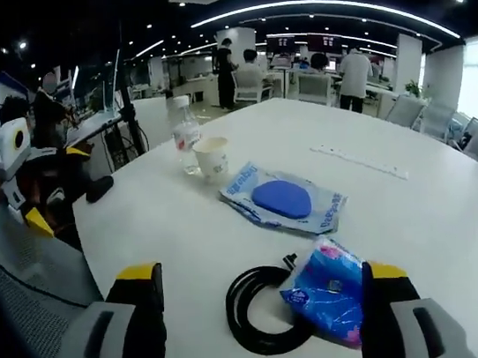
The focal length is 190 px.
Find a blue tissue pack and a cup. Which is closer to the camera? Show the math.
Blue tissue pack: at (322, 290), depth ≈ 16.8 cm
Cup: at (210, 149), depth ≈ 34.0 cm
Compare the depths: 16.8 < 34.0
Answer: blue tissue pack
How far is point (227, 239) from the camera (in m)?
0.273
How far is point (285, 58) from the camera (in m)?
2.890
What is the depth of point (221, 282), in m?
0.215
